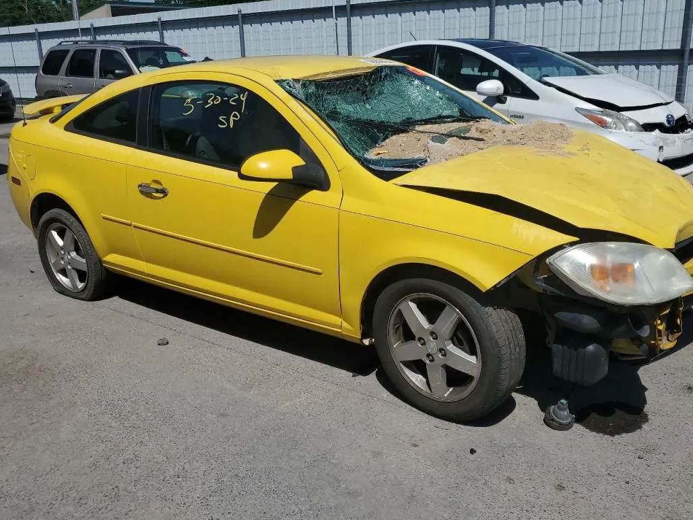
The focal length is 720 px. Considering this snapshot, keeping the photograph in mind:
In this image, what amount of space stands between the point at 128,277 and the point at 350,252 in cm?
251

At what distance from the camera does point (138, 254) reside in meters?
4.58

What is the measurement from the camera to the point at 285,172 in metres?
3.47

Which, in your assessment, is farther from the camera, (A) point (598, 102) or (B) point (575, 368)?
(A) point (598, 102)

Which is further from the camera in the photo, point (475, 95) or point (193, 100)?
point (475, 95)

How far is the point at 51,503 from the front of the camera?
295 cm

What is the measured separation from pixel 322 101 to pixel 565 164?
4.39 feet

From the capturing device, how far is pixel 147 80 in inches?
176

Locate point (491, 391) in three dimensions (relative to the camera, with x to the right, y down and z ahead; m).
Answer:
(0.65, 0.58, 3.19)

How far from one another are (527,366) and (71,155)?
3219 mm

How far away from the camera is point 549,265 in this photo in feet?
9.69

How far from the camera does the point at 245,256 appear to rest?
12.9ft

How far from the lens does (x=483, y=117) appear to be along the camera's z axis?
4647 millimetres

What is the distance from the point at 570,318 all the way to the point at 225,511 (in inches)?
63.1

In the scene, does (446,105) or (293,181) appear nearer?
(293,181)

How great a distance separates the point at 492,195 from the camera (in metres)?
3.17

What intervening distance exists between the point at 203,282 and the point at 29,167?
1853 mm

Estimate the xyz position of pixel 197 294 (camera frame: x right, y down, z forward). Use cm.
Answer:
(-89, 20, 434)

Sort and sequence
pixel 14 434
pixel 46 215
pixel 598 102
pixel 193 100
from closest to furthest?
pixel 14 434 < pixel 193 100 < pixel 46 215 < pixel 598 102

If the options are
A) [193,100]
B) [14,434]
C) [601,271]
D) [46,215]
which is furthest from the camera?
[46,215]

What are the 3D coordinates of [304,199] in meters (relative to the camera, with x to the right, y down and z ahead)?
(-0.21, -0.31, 3.62)

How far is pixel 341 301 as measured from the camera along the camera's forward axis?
3.62 meters

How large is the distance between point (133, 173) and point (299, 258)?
1.35 metres
